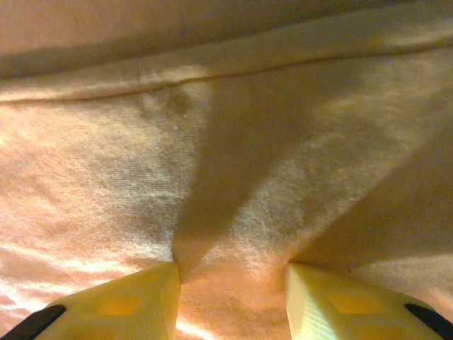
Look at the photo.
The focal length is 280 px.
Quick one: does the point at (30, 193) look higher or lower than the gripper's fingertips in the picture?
Higher

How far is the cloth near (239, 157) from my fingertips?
Around 45 mm

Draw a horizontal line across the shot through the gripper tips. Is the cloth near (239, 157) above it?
Yes

